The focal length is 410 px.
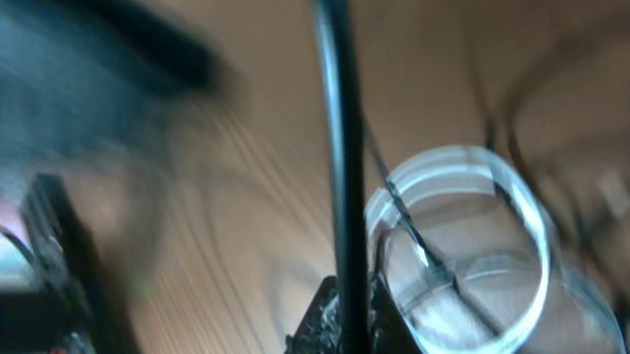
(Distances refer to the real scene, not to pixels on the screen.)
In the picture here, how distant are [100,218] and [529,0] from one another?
45.1 cm

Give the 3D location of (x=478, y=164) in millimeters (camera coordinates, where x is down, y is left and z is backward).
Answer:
(-7, -92, -225)

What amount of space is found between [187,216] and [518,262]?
0.27 meters

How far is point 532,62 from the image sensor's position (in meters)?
0.22

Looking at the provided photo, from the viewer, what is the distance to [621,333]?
0.565ft

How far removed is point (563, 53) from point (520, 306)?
0.13 metres

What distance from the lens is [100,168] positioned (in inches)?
19.14

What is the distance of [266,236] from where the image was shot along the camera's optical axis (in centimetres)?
31.0

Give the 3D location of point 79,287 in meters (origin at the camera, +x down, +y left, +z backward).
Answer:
(0.110, 0.233, -0.424)

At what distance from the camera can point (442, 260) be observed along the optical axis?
0.744 ft

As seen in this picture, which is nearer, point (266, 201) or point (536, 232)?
point (536, 232)

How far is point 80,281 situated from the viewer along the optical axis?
43.0cm

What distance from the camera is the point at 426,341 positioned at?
0.732 feet

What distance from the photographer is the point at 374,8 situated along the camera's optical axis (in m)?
0.29

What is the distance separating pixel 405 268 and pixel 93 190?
1.294 feet

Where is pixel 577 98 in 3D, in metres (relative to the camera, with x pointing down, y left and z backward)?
(-0.040, -0.134, -0.201)

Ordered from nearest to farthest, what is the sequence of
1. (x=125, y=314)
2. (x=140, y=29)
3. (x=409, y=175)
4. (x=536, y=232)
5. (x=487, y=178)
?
(x=140, y=29) → (x=536, y=232) → (x=487, y=178) → (x=409, y=175) → (x=125, y=314)

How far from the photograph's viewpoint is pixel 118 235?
1.424 feet

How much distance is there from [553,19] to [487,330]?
0.17 m

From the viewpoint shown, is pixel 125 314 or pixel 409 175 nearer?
pixel 409 175

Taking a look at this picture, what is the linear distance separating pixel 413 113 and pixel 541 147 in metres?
0.08

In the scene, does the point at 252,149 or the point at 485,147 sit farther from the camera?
the point at 252,149

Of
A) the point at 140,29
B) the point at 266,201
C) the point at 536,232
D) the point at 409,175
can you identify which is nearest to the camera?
the point at 140,29
